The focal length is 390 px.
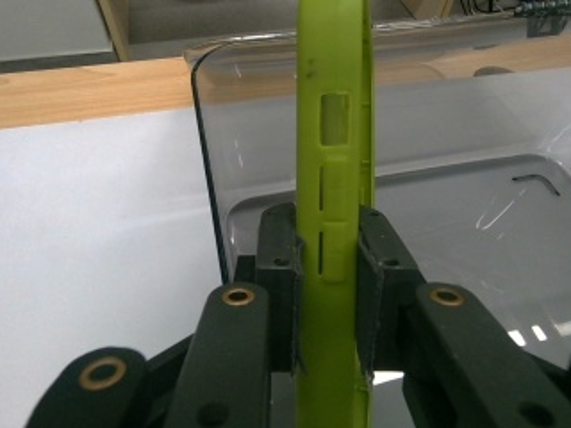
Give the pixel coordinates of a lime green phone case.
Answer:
[332,179]

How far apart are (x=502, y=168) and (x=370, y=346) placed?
219 millimetres

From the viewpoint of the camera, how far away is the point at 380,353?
81 mm

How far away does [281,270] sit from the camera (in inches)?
3.10

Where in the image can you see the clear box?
(455, 223)

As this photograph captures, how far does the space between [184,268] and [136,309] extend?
0.031 m

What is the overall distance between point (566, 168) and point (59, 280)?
31.5 cm

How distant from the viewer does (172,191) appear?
0.232m

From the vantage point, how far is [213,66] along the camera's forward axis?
0.484 feet

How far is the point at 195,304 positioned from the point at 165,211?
62 mm

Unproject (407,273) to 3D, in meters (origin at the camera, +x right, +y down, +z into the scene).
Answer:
(0.024, 0.012, 0.076)

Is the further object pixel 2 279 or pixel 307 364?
pixel 2 279

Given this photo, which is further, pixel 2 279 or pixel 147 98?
pixel 147 98

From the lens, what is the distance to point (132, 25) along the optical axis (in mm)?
1492

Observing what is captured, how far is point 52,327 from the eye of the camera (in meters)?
0.182

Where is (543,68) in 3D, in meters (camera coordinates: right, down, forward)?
(0.217, -0.123, 0.326)

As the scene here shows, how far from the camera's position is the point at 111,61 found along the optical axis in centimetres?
131.6

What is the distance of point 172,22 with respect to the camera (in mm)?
1515

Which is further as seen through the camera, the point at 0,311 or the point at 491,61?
the point at 491,61
